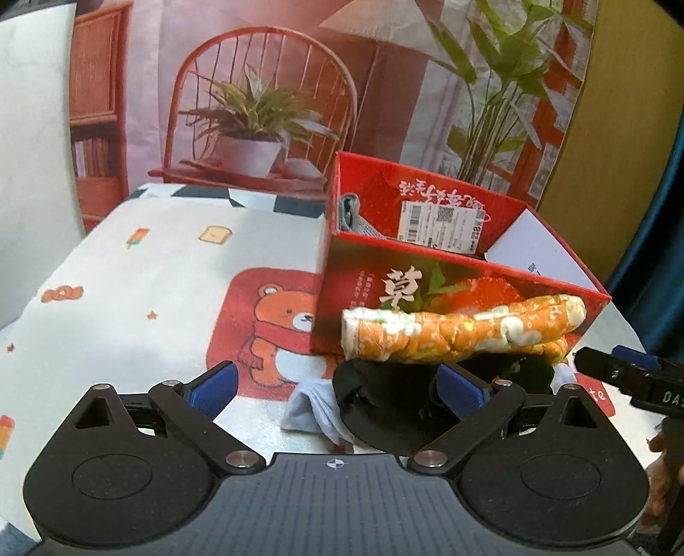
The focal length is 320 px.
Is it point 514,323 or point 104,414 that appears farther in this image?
point 514,323

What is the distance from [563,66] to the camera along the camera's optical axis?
438 mm

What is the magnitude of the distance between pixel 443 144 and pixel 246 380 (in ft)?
1.977

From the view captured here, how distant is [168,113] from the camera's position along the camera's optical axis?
54.3cm

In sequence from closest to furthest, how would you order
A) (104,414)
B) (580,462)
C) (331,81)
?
(580,462)
(104,414)
(331,81)

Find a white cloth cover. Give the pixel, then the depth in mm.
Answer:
(150, 278), 317 mm

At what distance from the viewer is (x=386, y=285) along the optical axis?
0.775 ft

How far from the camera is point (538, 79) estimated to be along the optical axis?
1.558 ft

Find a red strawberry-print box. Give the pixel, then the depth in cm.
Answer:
[453,295], 24.0 cm

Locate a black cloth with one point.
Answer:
[385, 406]

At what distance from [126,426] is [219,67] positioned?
0.663 metres

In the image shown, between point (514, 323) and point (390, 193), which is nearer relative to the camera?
point (514, 323)

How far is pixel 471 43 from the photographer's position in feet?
1.490

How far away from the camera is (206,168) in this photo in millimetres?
635

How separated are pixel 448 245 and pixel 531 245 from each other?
0.127m

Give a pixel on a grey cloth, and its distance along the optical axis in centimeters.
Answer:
(355, 218), 32.2 centimeters

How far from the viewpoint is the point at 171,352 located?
0.830 feet

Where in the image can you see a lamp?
(388,28)

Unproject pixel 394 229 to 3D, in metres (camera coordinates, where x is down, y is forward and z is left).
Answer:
(-0.080, 0.441, -0.081)

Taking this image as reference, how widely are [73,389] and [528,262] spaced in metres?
0.526

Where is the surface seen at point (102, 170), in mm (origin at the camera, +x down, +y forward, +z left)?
(-289, 596, 583)

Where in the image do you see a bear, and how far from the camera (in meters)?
(278, 334), 0.298 meters

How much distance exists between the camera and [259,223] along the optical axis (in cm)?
45.2
